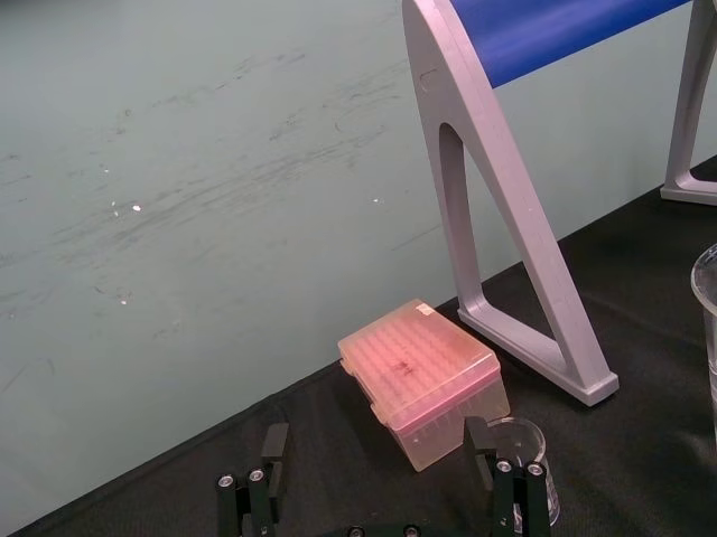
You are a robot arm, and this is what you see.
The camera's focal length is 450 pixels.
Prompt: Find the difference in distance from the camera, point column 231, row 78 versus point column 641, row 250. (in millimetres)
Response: 227 millimetres.

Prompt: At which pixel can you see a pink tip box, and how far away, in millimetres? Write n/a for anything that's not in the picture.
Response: column 420, row 382, 272 millimetres

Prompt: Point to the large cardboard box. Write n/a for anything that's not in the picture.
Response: n/a

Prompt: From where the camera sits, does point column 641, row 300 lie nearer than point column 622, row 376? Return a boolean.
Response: False

